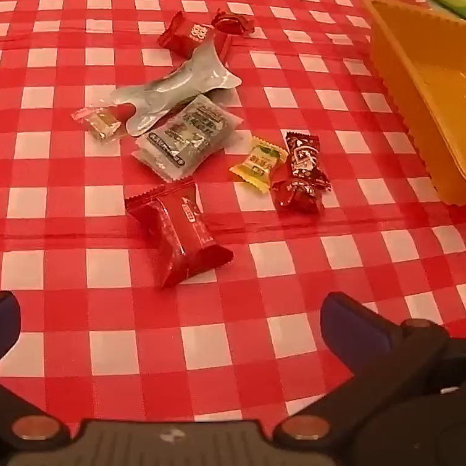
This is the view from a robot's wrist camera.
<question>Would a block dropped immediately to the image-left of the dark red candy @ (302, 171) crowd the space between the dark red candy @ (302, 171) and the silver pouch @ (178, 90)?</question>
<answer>Yes</answer>
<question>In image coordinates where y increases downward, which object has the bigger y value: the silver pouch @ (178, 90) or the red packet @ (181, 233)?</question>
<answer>The red packet</answer>
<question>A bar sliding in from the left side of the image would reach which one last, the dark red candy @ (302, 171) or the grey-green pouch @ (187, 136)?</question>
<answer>The dark red candy</answer>
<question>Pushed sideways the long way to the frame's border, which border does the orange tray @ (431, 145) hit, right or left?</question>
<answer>Left</answer>
